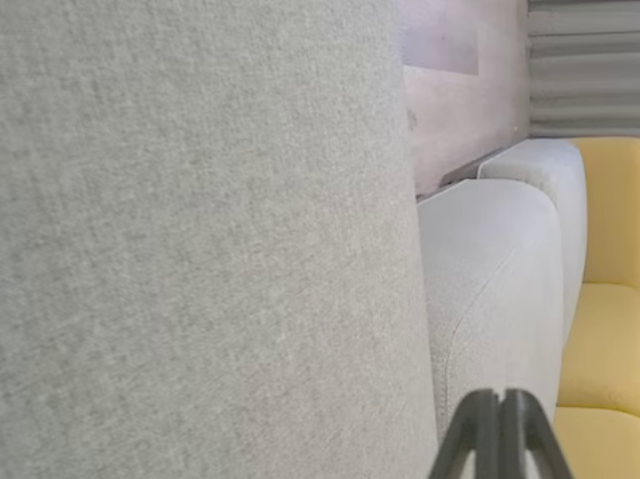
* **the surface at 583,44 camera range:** 333 centimeters
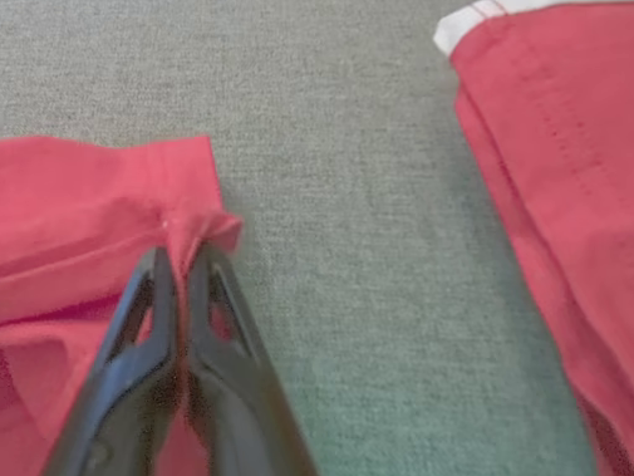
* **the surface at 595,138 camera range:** 15 centimeters
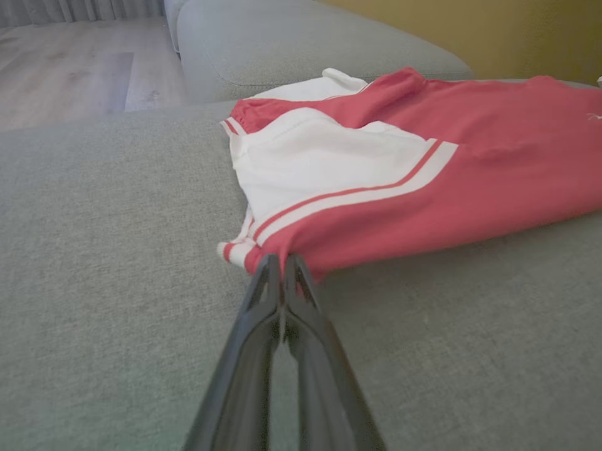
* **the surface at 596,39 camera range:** 62 centimeters
